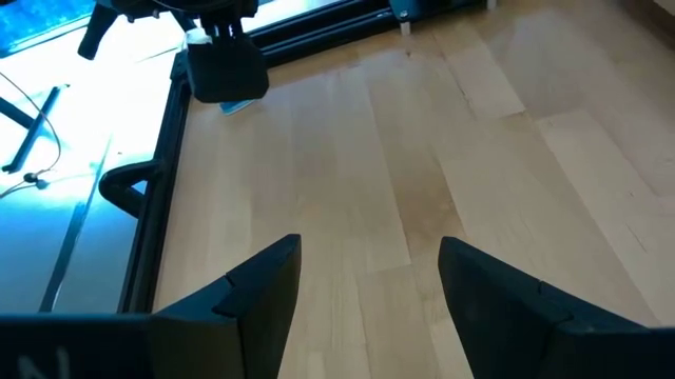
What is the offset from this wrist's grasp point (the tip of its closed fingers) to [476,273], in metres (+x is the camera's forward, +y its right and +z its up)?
(-0.028, 0.023, 0.000)

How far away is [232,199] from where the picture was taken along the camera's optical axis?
0.360m

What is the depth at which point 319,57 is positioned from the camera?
0.455 m

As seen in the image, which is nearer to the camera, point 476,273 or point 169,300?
point 476,273

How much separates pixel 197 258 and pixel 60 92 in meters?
2.934

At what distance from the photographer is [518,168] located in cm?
29.4

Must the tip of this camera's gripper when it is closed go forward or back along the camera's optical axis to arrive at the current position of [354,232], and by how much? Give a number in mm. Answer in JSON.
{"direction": "forward", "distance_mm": 194}

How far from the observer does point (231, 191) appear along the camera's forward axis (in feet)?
1.202

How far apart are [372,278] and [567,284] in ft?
0.457

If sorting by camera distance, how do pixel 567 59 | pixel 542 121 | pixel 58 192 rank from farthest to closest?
pixel 58 192 → pixel 567 59 → pixel 542 121

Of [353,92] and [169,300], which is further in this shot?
[353,92]

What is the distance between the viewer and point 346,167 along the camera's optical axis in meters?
0.343

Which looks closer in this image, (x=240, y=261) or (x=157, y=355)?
(x=157, y=355)

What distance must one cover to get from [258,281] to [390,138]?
294mm

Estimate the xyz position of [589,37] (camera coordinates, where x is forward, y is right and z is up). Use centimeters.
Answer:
(35.0, 25.8, 16.2)

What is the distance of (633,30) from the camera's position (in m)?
0.340

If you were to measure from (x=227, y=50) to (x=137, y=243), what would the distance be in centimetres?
20.8

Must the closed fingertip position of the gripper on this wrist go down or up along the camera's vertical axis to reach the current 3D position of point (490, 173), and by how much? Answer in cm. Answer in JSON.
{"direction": "up", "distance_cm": 3.6}

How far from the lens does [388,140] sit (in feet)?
1.139

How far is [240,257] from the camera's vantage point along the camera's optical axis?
1.049 ft

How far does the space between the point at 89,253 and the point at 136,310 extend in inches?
60.97

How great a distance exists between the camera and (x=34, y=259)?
1.575 metres

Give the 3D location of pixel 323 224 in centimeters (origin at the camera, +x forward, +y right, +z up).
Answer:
(31.5, -1.6, -2.9)

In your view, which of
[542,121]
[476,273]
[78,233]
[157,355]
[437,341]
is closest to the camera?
[157,355]

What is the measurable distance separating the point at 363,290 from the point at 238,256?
125 mm

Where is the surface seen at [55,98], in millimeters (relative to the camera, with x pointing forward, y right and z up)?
(2402, -2028, 674)

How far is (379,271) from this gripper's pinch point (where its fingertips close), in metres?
0.176
